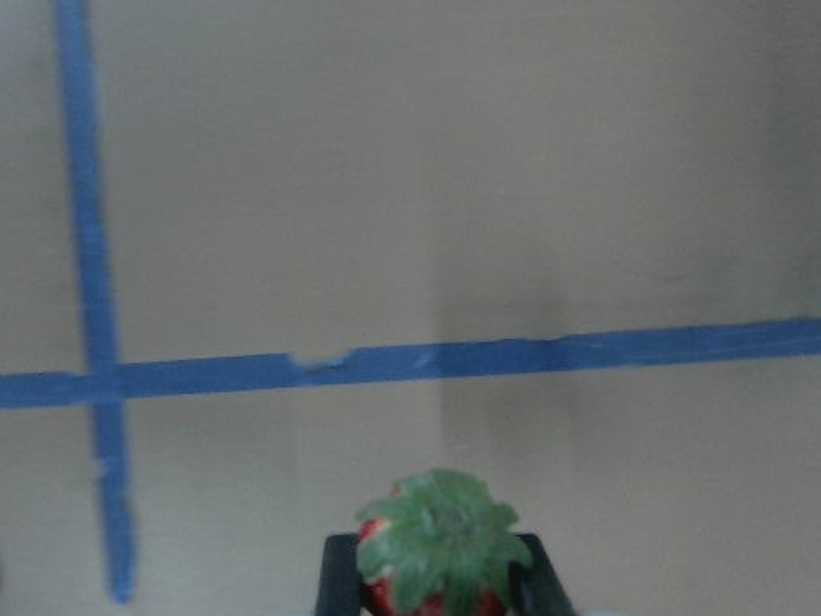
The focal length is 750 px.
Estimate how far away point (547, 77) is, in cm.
20.4
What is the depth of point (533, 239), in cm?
20.5
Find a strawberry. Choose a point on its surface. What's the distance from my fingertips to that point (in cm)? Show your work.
Where the fingertips would meet: pixel (432, 581), depth ~ 16.0 cm
Strawberry: pixel (440, 547), depth ~ 14.3 cm
Forward = object depth - fingertip depth = 14.3 - 16.0 = -1.7 cm
Right of the fingertips ~ 0.0 cm
Down from the fingertips ~ -1.3 cm
Distance = sqrt(forward**2 + right**2 + down**2) = sqrt((-1.7)**2 + 0.0**2 + (-1.3)**2) = 2.1 cm
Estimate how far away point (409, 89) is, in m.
0.206
